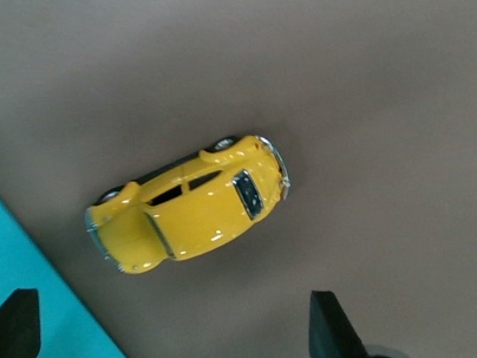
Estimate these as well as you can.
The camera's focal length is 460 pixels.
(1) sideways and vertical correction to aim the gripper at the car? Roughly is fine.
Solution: 2 millimeters to the right and 16 millimeters up to line up with the car.
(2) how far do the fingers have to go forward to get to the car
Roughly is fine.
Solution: 64 millimeters more.
